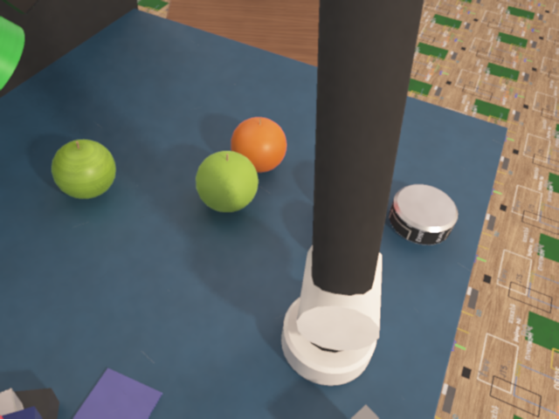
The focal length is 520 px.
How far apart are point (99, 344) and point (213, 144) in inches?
13.68

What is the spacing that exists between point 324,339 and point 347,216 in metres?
0.159

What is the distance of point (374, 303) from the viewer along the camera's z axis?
467mm

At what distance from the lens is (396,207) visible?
2.238ft

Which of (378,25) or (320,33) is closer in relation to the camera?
(378,25)

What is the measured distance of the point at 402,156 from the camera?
80.3cm

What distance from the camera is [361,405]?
1.746 feet

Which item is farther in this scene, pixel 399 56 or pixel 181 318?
pixel 181 318

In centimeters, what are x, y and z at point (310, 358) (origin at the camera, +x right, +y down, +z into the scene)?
(3.1, 15.0, 52.5)

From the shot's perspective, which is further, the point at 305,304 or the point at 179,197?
the point at 179,197

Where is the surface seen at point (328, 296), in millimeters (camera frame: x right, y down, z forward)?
(43, 76, 457)

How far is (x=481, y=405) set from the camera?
1188mm

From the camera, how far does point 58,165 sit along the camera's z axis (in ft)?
2.119

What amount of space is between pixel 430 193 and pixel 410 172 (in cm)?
8.5

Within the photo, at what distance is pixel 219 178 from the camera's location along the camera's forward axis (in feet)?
2.109

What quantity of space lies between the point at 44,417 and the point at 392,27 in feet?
1.429

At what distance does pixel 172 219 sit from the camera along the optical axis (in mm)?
680

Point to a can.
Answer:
(423, 214)
